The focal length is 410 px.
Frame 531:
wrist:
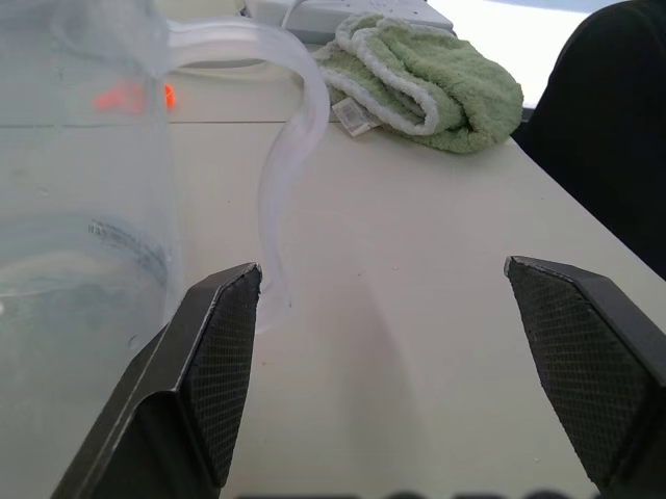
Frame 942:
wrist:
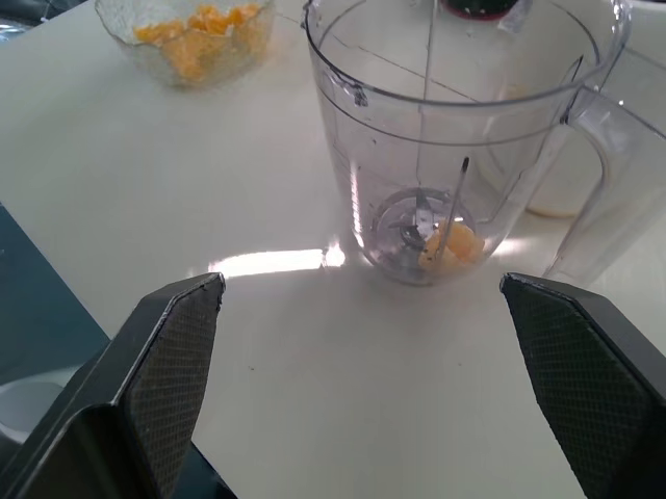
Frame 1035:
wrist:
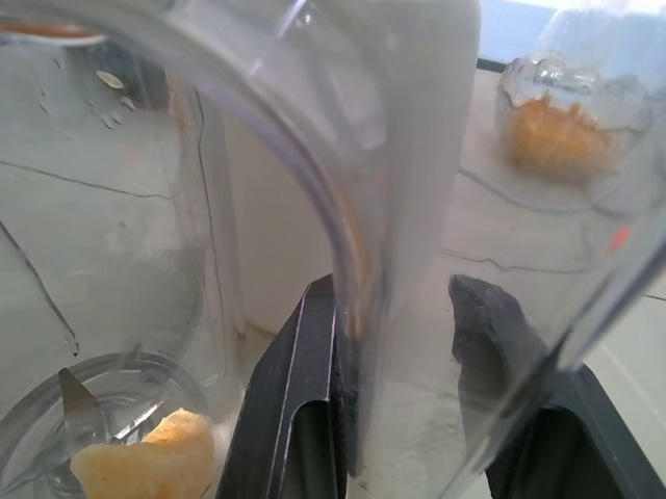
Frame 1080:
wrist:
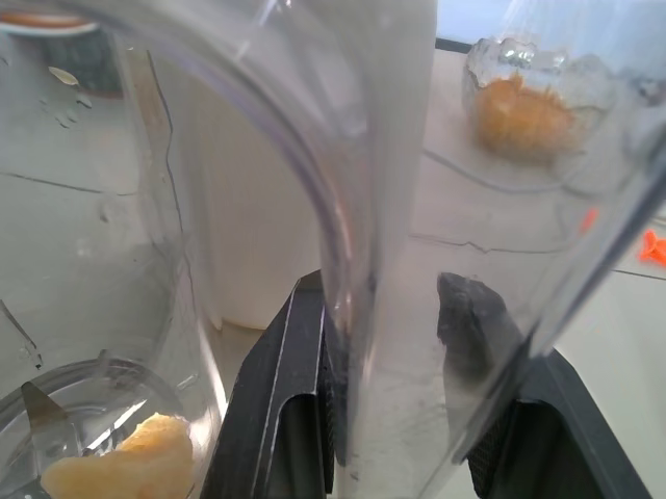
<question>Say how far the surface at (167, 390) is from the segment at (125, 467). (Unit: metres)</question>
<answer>0.030 m</answer>
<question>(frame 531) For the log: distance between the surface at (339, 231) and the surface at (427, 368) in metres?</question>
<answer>0.075 m</answer>
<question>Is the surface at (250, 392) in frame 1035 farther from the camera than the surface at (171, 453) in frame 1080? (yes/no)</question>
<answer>no</answer>
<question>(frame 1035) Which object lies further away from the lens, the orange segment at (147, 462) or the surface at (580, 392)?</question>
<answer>the orange segment at (147, 462)</answer>
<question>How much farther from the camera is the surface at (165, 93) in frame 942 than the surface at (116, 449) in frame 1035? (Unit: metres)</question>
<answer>0.347 m</answer>
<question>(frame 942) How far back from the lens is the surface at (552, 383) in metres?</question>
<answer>0.079 m</answer>
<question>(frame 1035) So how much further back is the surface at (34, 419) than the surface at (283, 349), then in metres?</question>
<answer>0.057 m</answer>
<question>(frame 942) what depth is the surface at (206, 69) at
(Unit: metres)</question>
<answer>0.434 m</answer>
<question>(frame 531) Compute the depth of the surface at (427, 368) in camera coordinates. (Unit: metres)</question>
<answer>0.150 m</answer>
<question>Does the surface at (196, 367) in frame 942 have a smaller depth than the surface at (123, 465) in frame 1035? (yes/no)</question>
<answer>yes</answer>
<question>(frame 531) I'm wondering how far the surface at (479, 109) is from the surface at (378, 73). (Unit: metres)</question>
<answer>0.072 m</answer>
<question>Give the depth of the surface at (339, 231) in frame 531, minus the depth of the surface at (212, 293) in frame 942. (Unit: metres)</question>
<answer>0.098 m</answer>
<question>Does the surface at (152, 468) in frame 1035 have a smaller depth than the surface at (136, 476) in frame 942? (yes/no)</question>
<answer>no</answer>
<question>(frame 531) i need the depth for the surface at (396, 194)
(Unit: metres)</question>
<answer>0.228 m</answer>
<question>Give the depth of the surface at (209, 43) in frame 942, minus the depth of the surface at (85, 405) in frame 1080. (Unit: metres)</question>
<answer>0.277 m</answer>
